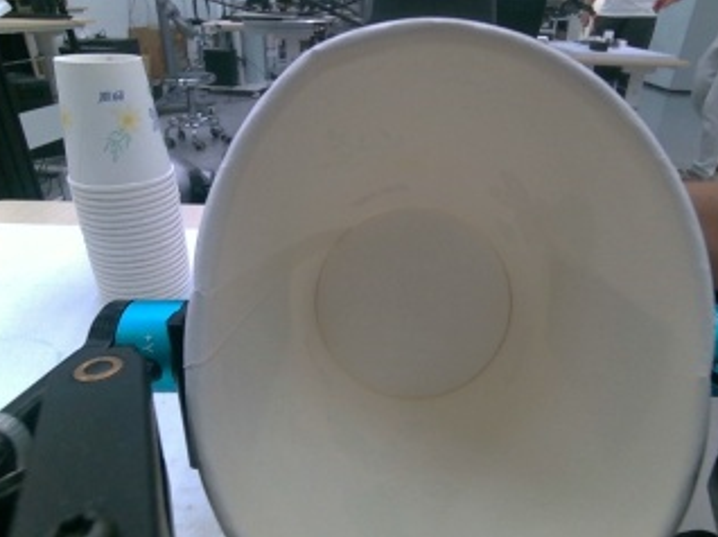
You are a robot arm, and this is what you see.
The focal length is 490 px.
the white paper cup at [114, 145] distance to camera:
32.5 cm.
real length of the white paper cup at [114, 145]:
8.2 cm.
